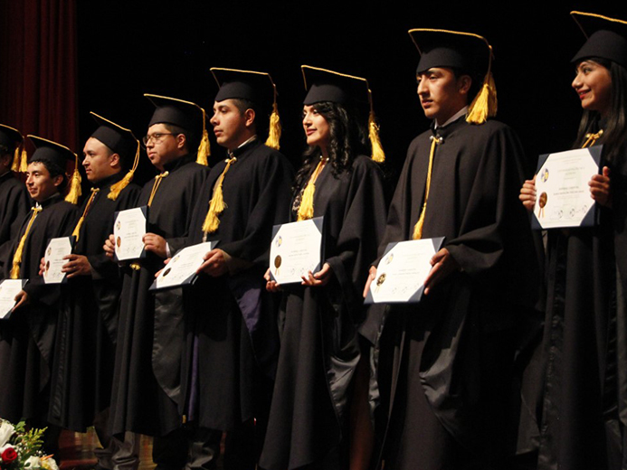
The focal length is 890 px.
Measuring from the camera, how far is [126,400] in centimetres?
485

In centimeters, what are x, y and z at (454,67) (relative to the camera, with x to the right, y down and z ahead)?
(60, -71, 381)

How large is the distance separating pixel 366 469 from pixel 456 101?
1.67m

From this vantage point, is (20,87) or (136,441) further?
(20,87)

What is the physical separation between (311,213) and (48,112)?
14.5 feet

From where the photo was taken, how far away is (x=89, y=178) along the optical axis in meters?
5.95

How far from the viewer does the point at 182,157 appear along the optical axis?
536cm

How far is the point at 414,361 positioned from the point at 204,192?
1801 millimetres

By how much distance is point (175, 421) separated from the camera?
15.5 ft

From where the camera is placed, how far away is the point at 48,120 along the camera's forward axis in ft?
25.8

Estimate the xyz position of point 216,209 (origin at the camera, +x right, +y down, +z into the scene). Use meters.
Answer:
(-0.51, -0.13, 4.66)

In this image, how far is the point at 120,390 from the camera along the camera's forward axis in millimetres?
4862

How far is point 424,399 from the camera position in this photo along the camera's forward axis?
350cm

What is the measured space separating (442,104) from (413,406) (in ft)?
4.20

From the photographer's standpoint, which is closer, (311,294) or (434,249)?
(434,249)

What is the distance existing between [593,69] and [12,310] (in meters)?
3.85

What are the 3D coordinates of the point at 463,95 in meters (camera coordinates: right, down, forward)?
(0.65, -0.60, 3.86)

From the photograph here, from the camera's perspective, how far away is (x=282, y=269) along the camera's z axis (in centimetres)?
412

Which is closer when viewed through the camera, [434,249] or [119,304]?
[434,249]

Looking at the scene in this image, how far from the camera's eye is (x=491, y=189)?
358 cm

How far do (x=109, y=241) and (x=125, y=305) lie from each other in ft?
1.24

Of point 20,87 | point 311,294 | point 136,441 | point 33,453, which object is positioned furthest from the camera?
point 20,87

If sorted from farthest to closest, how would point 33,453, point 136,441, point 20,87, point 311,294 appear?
point 20,87 > point 136,441 > point 311,294 > point 33,453
